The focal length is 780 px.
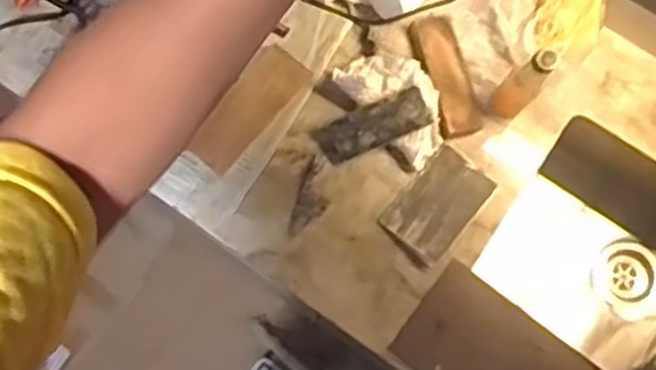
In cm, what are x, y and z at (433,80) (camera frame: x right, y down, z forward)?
(14.8, -14.7, 109.7)

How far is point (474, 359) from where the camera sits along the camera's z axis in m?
1.054

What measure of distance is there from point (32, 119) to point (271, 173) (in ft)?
2.439

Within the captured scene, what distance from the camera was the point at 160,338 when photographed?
6.002 feet

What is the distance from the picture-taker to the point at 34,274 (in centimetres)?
31.8

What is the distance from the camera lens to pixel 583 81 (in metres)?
1.144

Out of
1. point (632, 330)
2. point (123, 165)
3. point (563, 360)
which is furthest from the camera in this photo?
point (632, 330)

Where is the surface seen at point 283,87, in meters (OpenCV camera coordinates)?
(-0.063, -0.137, 1.091)

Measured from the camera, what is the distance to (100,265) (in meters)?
1.790

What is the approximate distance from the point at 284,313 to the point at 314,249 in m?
0.787

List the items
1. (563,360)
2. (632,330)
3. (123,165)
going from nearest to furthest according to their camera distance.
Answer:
(123,165) → (563,360) → (632,330)

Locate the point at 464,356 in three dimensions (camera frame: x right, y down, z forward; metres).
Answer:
(0.181, 0.228, 1.057)

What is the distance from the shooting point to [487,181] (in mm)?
1096

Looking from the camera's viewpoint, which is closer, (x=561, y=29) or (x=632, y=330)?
(x=561, y=29)

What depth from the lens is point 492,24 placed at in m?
1.151

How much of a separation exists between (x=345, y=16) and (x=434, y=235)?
1.139 ft

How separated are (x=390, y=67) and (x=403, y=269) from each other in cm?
29.0

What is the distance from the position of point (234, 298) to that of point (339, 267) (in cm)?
81.5

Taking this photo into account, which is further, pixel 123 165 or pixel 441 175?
pixel 441 175

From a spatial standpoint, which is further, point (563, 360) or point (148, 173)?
point (563, 360)

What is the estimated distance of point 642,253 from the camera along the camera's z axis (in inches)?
53.69

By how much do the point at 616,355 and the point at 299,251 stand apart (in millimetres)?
617

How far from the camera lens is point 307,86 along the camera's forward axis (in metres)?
1.104
